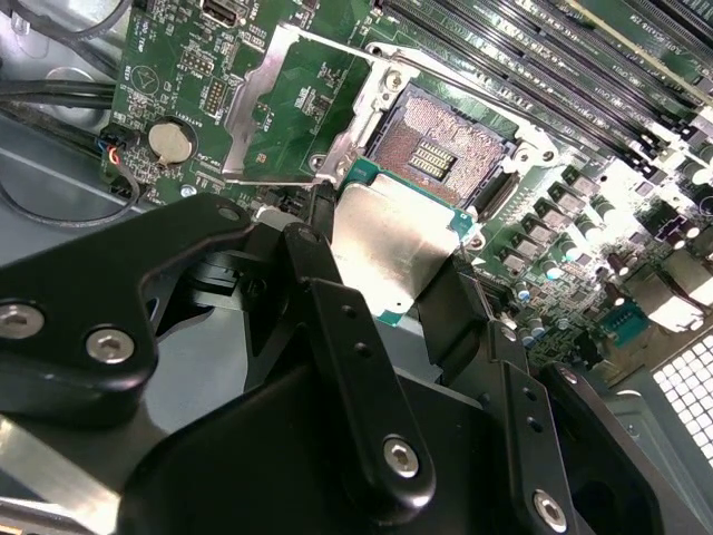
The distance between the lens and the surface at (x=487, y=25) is 18 cm.
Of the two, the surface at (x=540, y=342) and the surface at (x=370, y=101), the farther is the surface at (x=540, y=342).
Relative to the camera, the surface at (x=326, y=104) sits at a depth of 20 cm.
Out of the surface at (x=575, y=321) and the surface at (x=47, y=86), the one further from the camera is the surface at (x=575, y=321).
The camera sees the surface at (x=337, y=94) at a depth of 20 cm.
